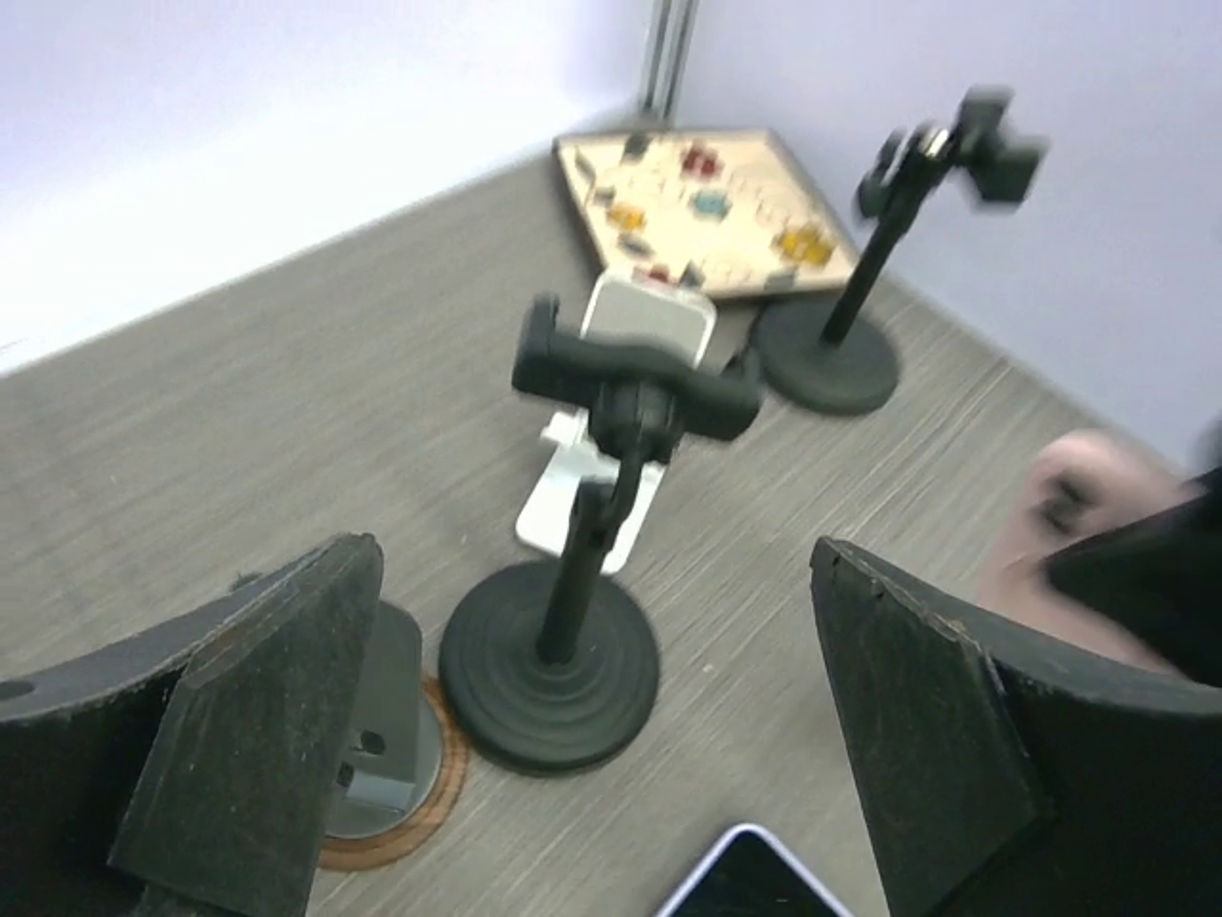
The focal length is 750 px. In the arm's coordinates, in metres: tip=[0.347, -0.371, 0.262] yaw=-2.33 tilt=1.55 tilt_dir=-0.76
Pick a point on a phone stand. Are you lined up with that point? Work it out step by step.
Phone stand: pixel (652, 314)
Going straight down, the gripper lands at: (538, 837)
Offset right in the picture: about 0.040 m
Offset up in the picture: about 0.221 m
Picture right, in the arm's axes = (cos(yaw), sin(yaw)) = (cos(-2.33), sin(-2.33)) = (-0.688, -0.725)
Picture up, in the arm's axes = (-sin(yaw), cos(yaw)) = (0.725, -0.688)
Move = offset right * picture right + offset up * picture up = 0.040 * (-0.688, -0.725) + 0.221 * (0.725, -0.688) = (0.133, -0.181) m
New position = tip + move = (0.347, -0.371) + (0.133, -0.181) = (0.480, -0.552) m
Distance to move = sqrt(0.133^2 + (-0.181)^2) = 0.225 m
Lined up (within 0.02 m)? 0.225 >= 0.02, so no
